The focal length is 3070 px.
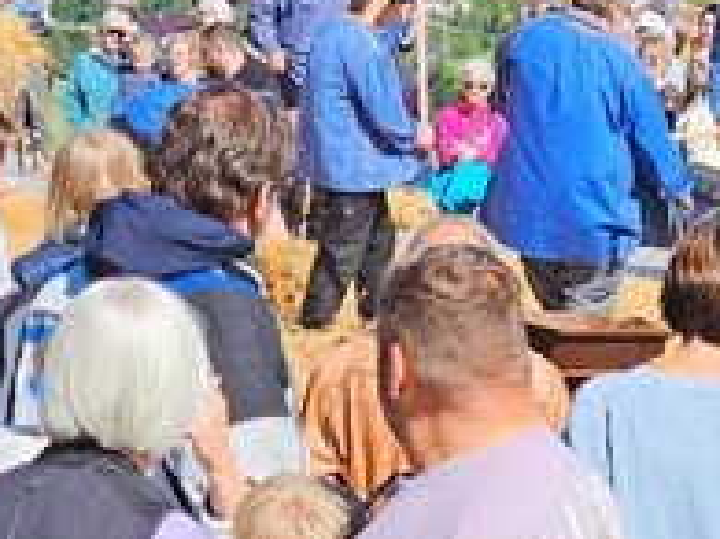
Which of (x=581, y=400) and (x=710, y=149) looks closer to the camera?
(x=581, y=400)

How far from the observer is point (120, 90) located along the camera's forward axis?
17026 mm

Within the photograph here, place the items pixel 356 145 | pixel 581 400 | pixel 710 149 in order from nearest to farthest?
pixel 581 400
pixel 356 145
pixel 710 149

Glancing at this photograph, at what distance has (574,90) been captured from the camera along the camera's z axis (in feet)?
32.9

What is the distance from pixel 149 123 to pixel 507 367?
9835mm

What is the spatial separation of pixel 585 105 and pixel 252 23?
15.7 feet

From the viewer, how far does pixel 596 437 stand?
17.1ft

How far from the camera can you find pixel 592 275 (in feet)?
34.0

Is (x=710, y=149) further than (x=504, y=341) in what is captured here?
Yes

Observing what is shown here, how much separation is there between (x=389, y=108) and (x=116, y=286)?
23.9 ft

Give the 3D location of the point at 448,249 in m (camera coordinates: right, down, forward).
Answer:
(0.12, -0.03, 4.14)

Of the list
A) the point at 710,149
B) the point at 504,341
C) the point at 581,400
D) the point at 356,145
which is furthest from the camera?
the point at 710,149

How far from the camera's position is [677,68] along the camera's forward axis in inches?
659

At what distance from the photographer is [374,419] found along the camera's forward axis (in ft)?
19.4

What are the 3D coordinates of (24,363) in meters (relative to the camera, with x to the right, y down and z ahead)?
(-0.57, 0.16, 5.27)

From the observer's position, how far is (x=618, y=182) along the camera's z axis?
10.0 metres

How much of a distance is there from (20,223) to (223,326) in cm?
897

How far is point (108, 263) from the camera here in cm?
558

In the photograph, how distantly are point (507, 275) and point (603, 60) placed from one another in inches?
237

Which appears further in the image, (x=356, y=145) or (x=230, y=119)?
(x=356, y=145)

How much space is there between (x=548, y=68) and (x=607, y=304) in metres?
0.97

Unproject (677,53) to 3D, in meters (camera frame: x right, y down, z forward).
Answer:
(1.78, -1.21, 17.16)

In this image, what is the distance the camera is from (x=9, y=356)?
17.5 ft
